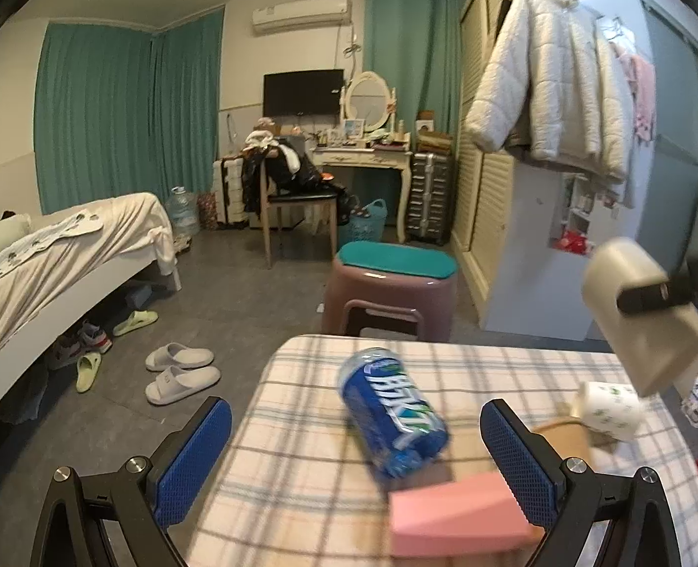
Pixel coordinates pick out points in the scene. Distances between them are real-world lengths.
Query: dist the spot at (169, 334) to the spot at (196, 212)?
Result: ~1.72 m
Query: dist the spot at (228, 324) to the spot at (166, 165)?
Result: ~2.75 m
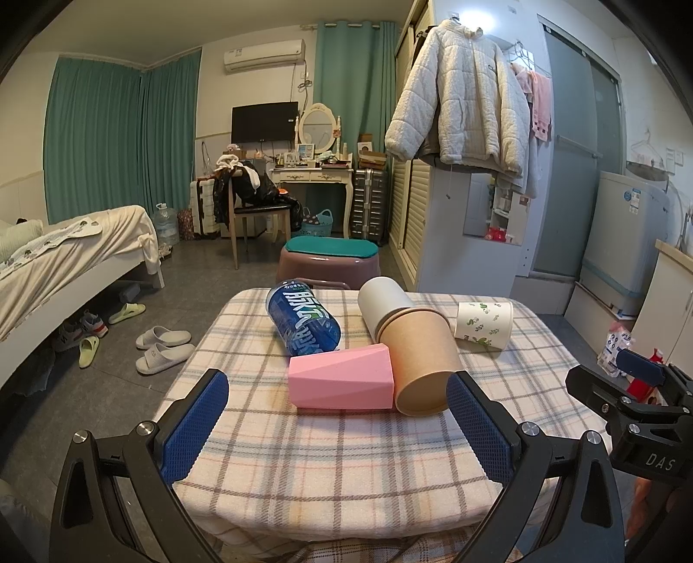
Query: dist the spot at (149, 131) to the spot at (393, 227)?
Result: ~3.39 m
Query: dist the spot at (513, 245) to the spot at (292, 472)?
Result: ~1.51 m
